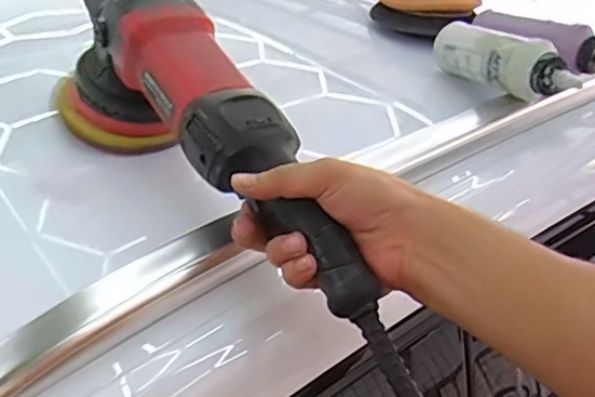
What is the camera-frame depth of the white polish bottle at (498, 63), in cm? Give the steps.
Edge pixels: (434, 38), (581, 86)
Physical span parallel to the image plane ≈ 16.9 cm
Span in the image = √((581 − 434)² + (86 − 38)²) = 155 px
Focal length ≈ 630 px
Distance = focal length × physical span / span in the image = 630 × 16.9 / 155 = 68.7 cm
